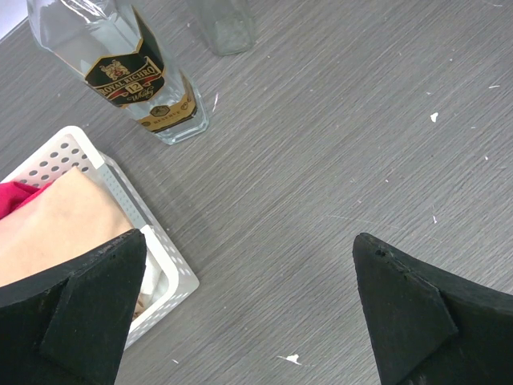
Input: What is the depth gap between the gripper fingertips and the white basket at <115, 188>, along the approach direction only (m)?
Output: around 0.129 m
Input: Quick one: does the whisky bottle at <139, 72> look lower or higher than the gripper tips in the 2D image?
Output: higher
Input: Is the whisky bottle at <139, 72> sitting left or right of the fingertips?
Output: left
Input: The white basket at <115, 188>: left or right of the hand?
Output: left
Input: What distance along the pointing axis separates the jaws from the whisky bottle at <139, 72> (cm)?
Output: around 17.3 cm
